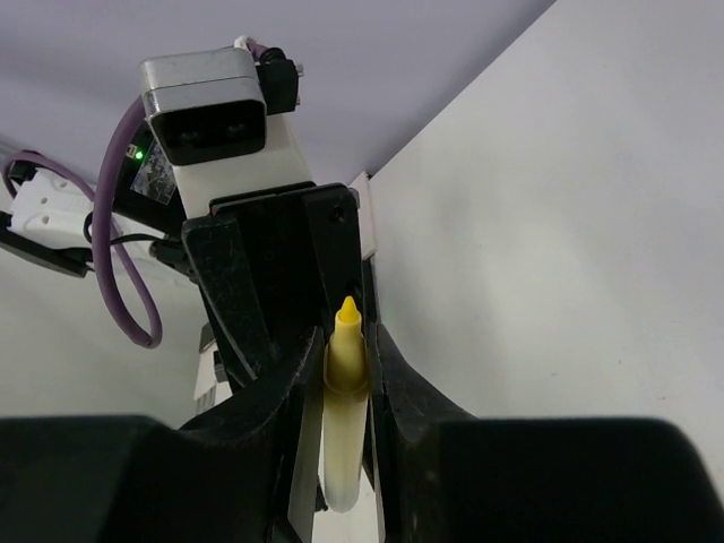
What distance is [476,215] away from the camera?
51.4 cm

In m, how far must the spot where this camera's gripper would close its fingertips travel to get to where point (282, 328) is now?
0.064

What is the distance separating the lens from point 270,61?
169 mm

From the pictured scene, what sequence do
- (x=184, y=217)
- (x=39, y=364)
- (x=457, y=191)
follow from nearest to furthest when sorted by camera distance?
(x=184, y=217), (x=457, y=191), (x=39, y=364)

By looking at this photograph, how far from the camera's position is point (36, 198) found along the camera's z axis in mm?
406

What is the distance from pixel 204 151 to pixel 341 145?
0.575m

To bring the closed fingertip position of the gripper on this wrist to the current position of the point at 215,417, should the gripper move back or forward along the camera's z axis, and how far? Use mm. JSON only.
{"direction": "back", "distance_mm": 74}

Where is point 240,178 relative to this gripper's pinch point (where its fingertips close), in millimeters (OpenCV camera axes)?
(-49, -61, 45)

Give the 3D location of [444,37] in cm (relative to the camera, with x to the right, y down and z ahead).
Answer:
(10.8, -31.9, 59.8)

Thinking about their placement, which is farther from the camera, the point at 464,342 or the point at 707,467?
the point at 464,342

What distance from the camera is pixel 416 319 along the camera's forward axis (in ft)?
1.732

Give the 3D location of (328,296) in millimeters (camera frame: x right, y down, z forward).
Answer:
(-16, 10, 205)

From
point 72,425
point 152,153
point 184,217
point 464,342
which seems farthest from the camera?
point 464,342

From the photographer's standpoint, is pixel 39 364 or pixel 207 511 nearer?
pixel 207 511

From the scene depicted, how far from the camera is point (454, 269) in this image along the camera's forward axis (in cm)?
50.9

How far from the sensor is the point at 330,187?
20.2cm

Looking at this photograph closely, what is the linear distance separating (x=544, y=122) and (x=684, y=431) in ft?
1.093

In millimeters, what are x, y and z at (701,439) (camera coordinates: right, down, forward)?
(212, 103, 277)

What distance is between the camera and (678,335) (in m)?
0.309

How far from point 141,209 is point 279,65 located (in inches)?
5.25

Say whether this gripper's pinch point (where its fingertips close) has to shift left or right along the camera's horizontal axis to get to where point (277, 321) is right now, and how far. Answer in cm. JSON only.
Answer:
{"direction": "left", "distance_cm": 3.4}

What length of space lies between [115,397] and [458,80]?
3.235ft

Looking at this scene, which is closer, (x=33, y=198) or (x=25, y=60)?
(x=33, y=198)

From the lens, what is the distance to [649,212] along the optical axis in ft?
1.172

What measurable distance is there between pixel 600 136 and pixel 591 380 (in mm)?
233

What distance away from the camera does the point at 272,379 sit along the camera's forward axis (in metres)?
0.097
